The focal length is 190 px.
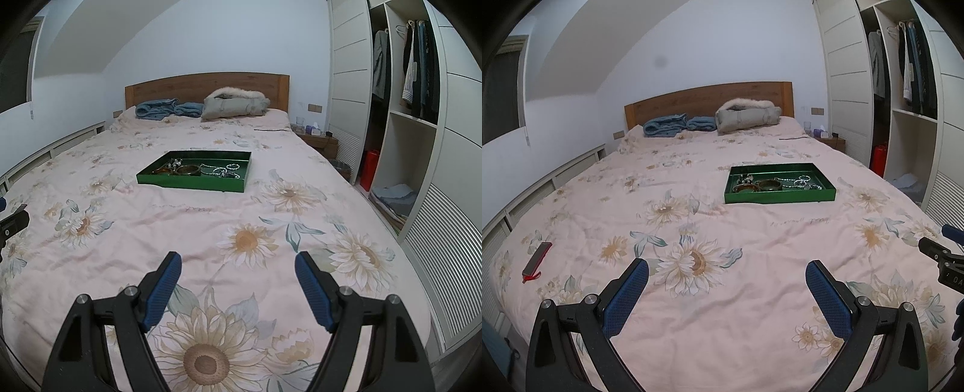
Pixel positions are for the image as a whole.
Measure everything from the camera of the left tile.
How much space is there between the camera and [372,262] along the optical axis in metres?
0.226

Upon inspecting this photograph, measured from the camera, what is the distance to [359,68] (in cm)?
96.5

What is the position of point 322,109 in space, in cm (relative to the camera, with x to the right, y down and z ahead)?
(92.8, -103.8, 171.8)

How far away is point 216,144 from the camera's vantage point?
0.797 m

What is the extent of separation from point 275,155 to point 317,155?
19.4 centimetres

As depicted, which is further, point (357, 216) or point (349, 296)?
point (357, 216)

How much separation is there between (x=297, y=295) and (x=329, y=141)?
5.526 feet

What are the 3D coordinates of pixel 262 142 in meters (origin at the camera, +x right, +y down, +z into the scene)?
(0.115, -0.286, 0.843)

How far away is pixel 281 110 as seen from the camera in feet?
5.047

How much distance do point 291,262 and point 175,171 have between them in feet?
1.355

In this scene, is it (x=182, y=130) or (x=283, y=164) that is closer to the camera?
(x=283, y=164)

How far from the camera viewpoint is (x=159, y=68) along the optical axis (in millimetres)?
1515

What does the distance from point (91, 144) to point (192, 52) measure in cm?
136.8

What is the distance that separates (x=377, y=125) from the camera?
1063mm

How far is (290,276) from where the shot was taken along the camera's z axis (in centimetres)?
23.1

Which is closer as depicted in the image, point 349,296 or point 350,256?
point 349,296

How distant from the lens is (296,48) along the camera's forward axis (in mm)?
1356

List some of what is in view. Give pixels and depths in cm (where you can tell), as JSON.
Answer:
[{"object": "nightstand", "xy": [319, 140], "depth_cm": 152.9}, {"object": "open wardrobe", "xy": [403, 120]}]
